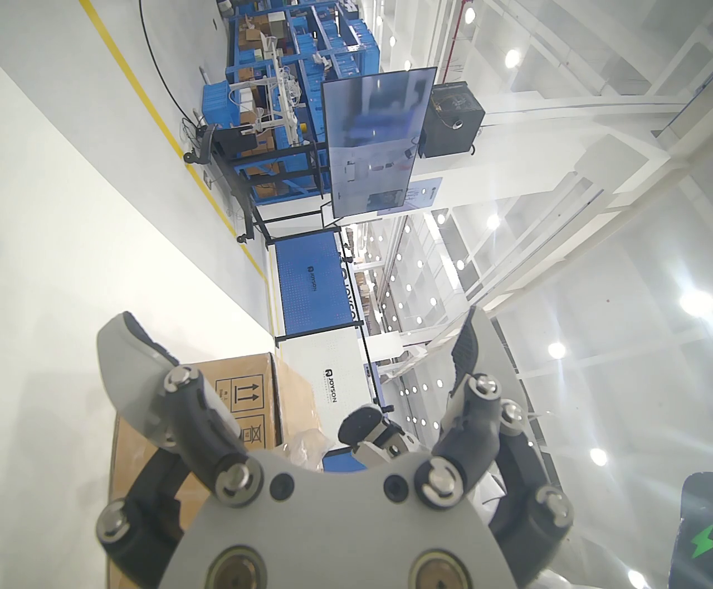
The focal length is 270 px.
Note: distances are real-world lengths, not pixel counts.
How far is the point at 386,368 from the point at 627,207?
501.4 cm

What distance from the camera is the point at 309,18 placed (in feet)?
12.40

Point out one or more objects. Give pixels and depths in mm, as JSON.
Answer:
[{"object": "box", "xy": [245, 390], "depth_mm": 261}]

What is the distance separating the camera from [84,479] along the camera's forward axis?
0.20 m

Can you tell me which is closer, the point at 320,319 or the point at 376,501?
the point at 376,501

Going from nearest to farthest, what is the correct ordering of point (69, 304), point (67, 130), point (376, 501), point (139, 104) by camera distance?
point (376, 501)
point (69, 304)
point (67, 130)
point (139, 104)

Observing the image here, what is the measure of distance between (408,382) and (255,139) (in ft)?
19.99

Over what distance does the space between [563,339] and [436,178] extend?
331.7 centimetres

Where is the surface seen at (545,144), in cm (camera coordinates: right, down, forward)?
(255.9, -193.7, 316.5)

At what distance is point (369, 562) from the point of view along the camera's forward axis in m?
0.05

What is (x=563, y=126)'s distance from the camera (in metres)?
3.08

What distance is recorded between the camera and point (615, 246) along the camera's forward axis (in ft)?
11.69

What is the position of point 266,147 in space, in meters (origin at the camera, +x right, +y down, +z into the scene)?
(-0.700, -1.431, 2.477)

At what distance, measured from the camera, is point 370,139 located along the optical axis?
219.1 centimetres

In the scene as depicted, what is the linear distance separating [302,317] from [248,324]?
2732mm

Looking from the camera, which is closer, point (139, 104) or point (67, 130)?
point (67, 130)

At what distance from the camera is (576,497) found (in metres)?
3.78

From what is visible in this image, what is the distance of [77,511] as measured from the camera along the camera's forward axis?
0.617ft
